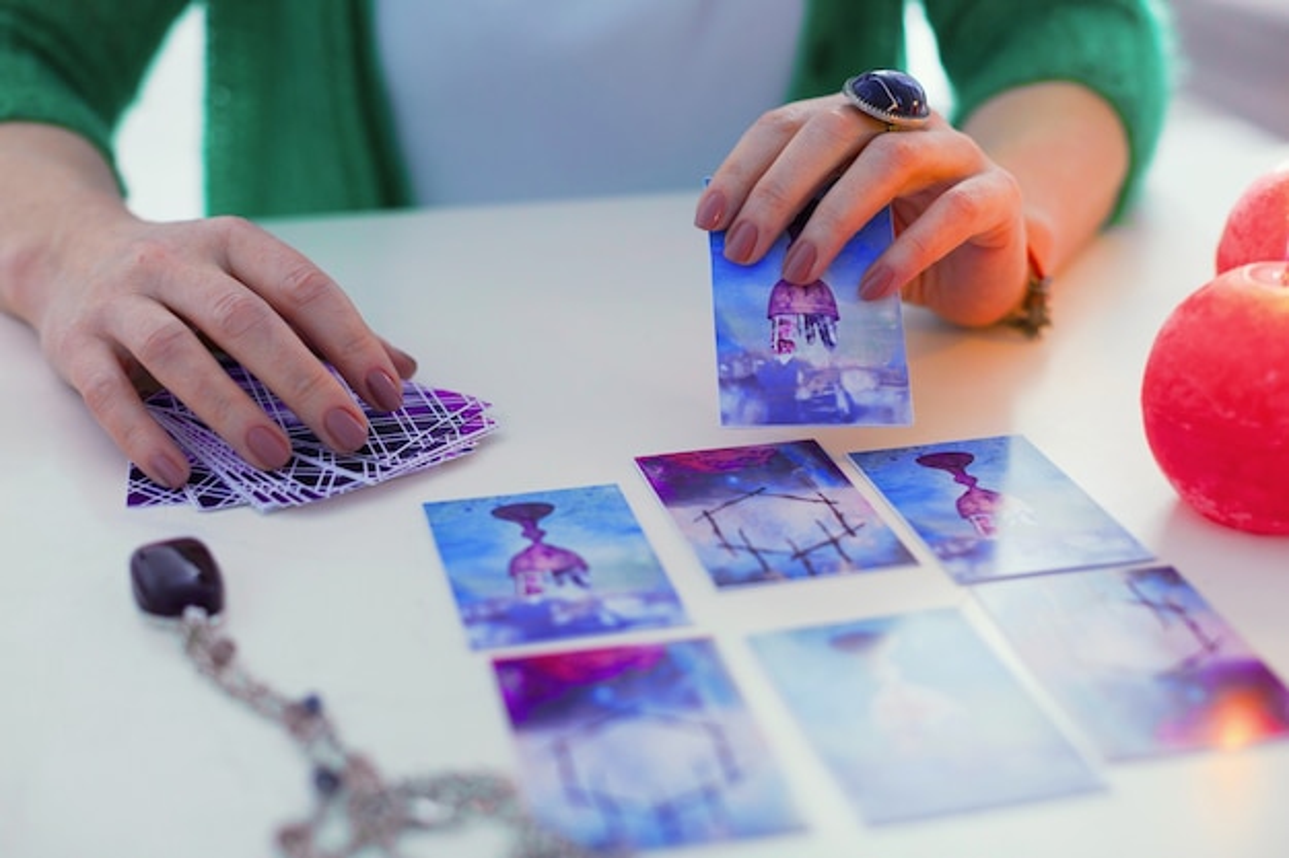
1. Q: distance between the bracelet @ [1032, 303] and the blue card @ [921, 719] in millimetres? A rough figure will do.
286 millimetres
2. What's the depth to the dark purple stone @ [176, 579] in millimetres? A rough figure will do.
663 millimetres
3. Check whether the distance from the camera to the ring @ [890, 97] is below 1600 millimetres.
yes
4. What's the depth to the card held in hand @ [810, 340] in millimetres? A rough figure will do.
760 millimetres
